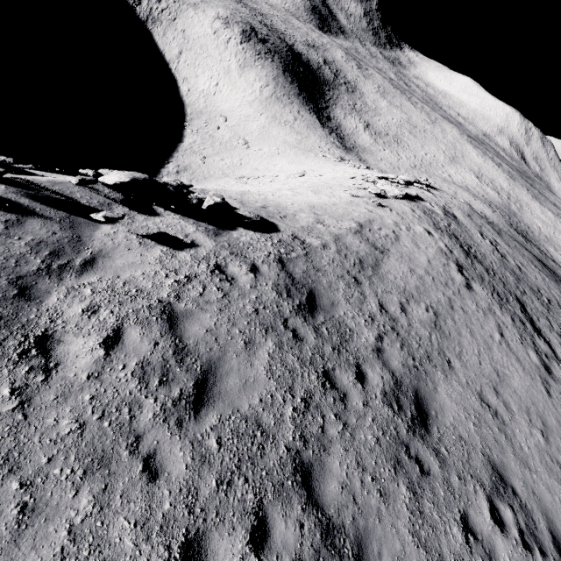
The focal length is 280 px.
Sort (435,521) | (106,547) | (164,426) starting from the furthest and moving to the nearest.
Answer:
(435,521)
(164,426)
(106,547)

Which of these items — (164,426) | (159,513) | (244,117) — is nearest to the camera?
(159,513)

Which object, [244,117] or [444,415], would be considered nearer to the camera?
[444,415]

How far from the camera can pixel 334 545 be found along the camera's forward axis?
15.5 feet

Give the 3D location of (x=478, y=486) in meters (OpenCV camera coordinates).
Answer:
(4.76, 4.97, 6.75)

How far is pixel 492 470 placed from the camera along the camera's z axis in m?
7.27

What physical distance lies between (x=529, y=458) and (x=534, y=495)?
1.11 metres

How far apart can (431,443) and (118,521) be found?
6801 mm

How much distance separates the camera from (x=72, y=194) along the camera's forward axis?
8.35 meters

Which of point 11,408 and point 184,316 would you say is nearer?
point 11,408

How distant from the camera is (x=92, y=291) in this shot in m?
6.08

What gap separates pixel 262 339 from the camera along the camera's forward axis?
22.3 ft

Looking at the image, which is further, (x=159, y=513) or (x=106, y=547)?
(x=159, y=513)

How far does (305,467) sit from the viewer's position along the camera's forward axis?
5.32 m

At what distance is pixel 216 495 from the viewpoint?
176 inches

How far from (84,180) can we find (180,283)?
15.0 ft

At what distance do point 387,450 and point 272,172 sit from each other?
144ft

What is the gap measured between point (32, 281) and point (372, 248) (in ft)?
38.7

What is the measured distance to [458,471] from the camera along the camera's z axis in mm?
6789

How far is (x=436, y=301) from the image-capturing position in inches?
465

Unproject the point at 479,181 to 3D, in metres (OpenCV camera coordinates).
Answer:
(56.79, -28.33, 79.88)

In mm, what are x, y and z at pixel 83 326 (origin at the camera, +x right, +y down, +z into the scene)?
(-3771, 882, 5375)

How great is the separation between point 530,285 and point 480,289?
25.8ft
